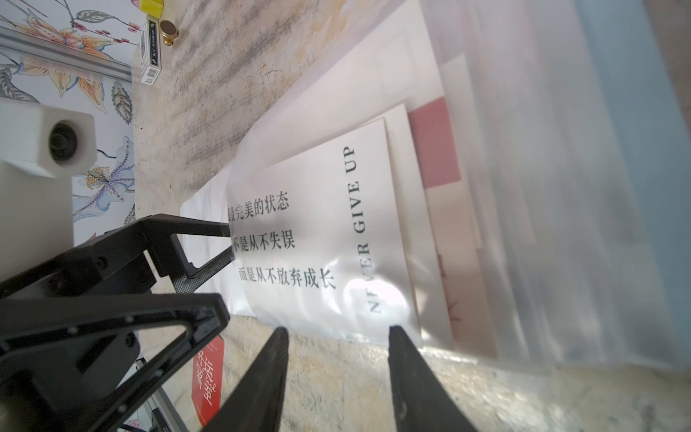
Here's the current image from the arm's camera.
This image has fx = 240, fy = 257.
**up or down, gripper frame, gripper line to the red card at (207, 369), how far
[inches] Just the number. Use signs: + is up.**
-9.5

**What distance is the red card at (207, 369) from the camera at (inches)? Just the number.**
12.9

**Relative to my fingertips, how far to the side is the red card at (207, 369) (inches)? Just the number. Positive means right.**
-7.0

